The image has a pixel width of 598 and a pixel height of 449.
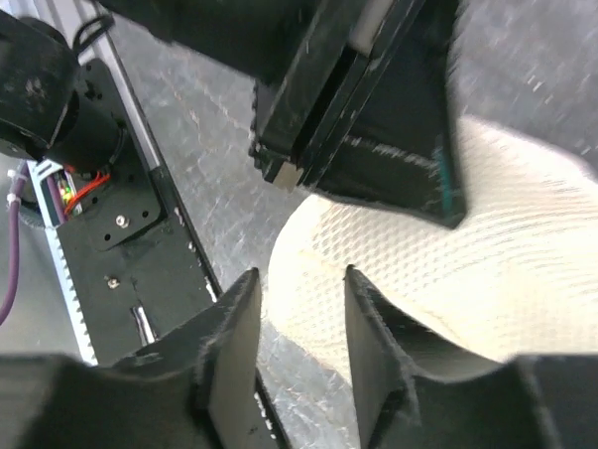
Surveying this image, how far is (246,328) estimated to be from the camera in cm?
11.1

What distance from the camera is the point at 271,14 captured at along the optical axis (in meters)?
0.118

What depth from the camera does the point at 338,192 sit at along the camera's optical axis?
162 millimetres

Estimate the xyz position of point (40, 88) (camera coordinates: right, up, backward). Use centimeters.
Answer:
(-17.4, 9.1, -29.0)

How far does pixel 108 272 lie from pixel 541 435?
386 millimetres

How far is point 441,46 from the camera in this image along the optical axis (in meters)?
0.132

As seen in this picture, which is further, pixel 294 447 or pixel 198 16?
pixel 294 447

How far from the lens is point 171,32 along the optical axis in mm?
124

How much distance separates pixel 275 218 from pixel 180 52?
20.2 centimetres

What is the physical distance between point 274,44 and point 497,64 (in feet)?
0.910

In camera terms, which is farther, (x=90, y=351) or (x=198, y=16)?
(x=90, y=351)

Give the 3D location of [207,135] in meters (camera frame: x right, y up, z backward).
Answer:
(-0.082, 0.080, -0.388)

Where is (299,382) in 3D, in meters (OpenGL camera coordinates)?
(0.001, -0.116, -0.311)

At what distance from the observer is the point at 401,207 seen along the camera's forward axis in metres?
0.172

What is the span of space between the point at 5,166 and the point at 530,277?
0.484 m

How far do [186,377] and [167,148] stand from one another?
363 mm

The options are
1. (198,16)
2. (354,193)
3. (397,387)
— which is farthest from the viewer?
(354,193)

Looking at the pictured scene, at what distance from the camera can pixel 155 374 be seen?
0.206 ft

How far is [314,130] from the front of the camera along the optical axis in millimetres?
135

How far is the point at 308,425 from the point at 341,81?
0.254m

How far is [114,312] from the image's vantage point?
14.17 inches

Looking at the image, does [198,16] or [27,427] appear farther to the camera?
[198,16]

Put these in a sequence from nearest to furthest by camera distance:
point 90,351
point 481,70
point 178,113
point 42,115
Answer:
point 42,115 < point 481,70 < point 90,351 < point 178,113
